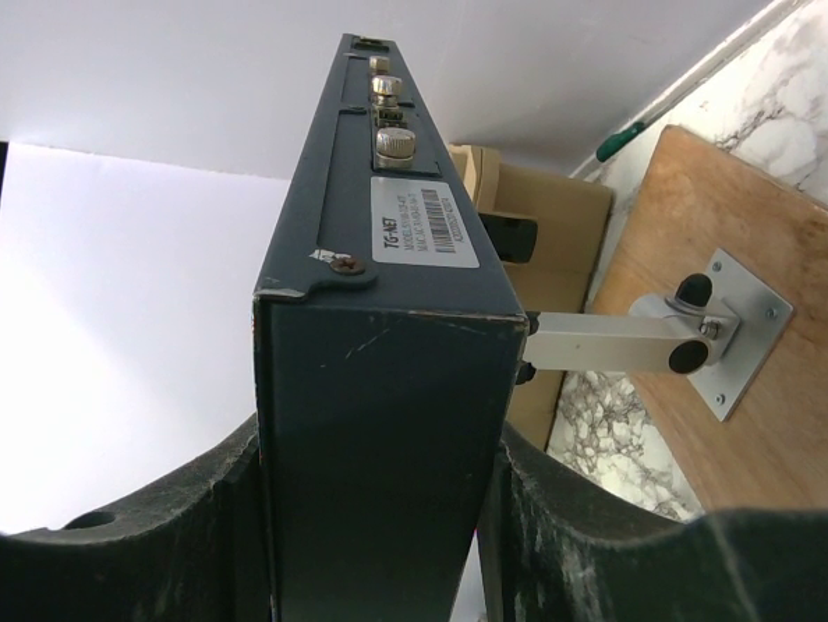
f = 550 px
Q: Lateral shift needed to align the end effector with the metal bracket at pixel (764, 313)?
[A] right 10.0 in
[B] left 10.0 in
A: [A] right 10.0 in
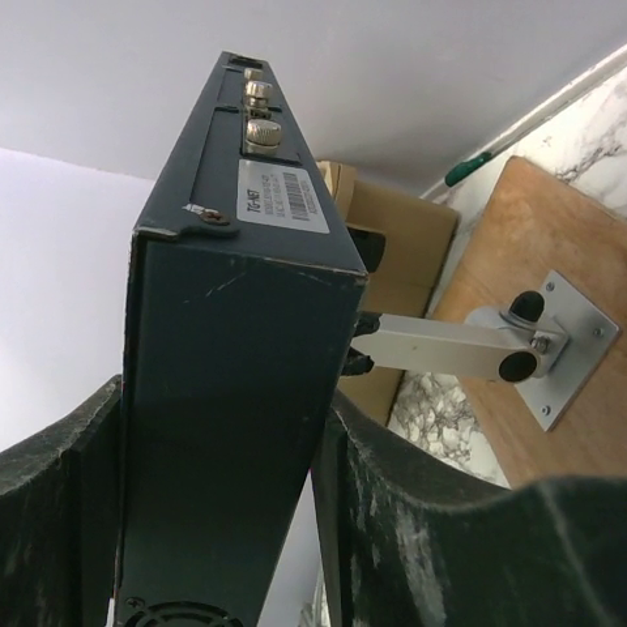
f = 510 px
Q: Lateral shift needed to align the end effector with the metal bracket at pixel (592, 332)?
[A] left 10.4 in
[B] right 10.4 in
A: [B] right 10.4 in
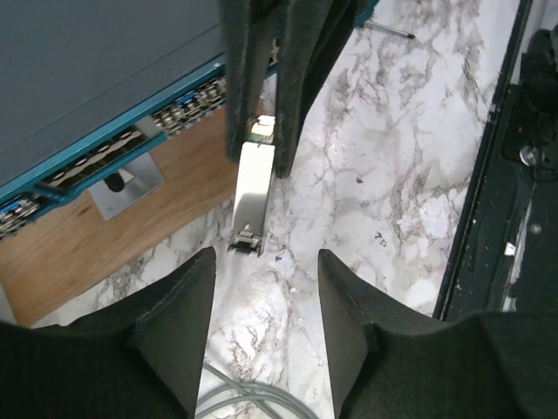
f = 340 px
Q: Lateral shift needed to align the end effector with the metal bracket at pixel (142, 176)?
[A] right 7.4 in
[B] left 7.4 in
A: [B] left 7.4 in
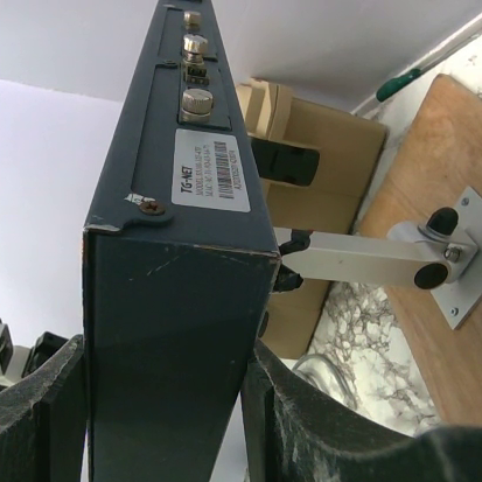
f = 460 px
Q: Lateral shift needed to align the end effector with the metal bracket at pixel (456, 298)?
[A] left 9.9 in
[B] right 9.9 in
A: [B] right 9.9 in
